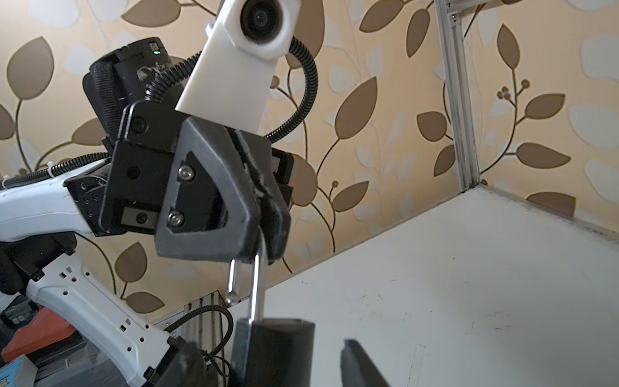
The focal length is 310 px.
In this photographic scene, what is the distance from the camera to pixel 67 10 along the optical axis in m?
0.51

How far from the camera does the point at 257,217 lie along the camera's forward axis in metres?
0.10

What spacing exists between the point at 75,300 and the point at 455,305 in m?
0.58

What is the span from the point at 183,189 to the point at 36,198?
0.26m

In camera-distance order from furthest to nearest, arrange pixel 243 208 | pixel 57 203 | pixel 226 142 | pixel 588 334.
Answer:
pixel 588 334
pixel 57 203
pixel 226 142
pixel 243 208

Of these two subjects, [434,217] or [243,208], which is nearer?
[243,208]

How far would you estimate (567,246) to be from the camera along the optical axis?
1.979 feet

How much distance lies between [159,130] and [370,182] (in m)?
0.71

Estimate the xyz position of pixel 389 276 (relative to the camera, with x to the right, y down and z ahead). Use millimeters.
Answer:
(159, 157, 657)

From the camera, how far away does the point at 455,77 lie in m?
0.78

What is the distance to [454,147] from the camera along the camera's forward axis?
0.87 m

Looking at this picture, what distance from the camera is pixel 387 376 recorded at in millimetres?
484

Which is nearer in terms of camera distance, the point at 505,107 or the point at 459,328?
the point at 459,328

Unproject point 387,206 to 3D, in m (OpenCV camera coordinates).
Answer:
(0.203, 0.030, 0.858)

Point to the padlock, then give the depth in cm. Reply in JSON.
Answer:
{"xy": [268, 371], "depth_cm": 9.0}

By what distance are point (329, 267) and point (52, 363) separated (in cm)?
72.2

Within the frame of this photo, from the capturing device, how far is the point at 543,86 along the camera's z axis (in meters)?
0.63

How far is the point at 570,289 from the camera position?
0.53 m
